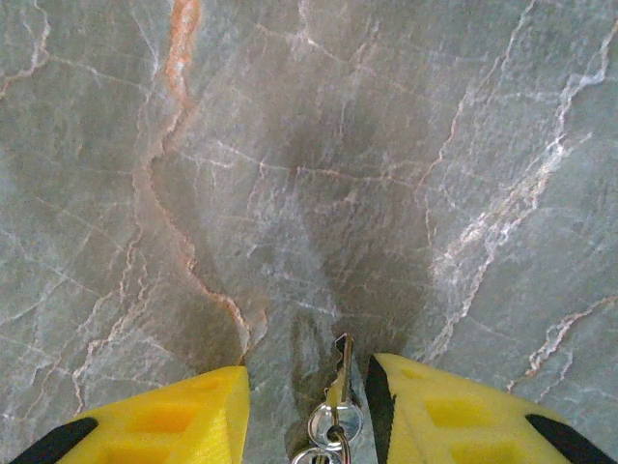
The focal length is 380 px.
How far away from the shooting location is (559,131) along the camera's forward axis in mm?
82

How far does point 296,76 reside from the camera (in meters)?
0.08

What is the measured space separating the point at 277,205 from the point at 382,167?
2.5 centimetres

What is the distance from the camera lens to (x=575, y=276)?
0.09 m

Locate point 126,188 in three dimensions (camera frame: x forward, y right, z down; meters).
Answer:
(0.086, -0.041, -0.010)

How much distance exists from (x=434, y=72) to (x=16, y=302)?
11.1 centimetres

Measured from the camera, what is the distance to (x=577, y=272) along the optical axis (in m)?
0.09

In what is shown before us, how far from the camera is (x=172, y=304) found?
0.09 metres

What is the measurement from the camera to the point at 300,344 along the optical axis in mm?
93

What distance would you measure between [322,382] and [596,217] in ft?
0.24

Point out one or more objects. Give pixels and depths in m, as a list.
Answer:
- key (342, 367): 0.092 m

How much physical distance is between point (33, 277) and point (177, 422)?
52 millimetres

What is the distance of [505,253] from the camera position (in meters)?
0.09

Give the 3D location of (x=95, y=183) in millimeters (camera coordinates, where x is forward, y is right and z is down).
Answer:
(86, -48, -11)

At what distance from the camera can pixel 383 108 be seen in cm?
8.2
